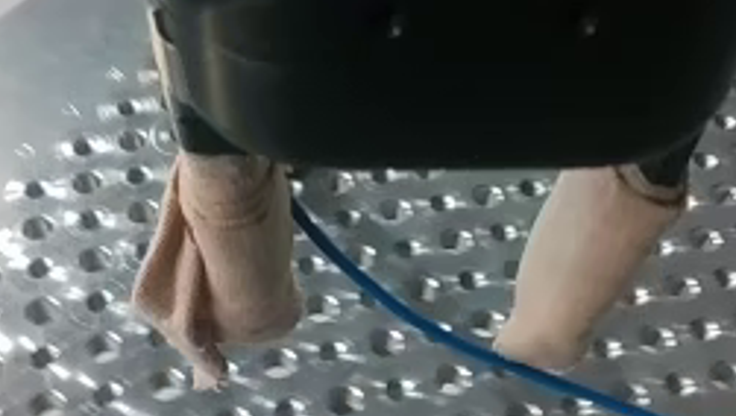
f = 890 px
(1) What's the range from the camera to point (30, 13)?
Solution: 30.4 centimetres
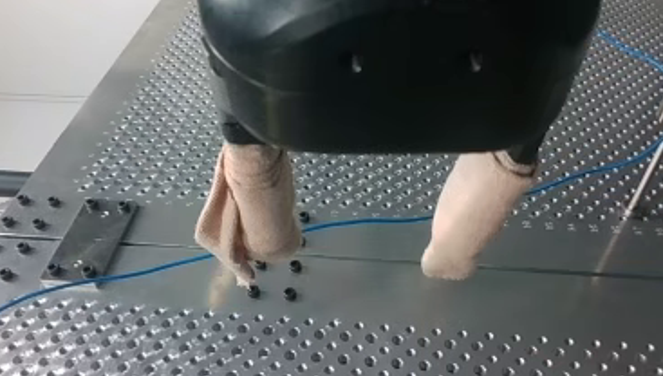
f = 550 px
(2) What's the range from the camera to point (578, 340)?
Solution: 41.5 centimetres
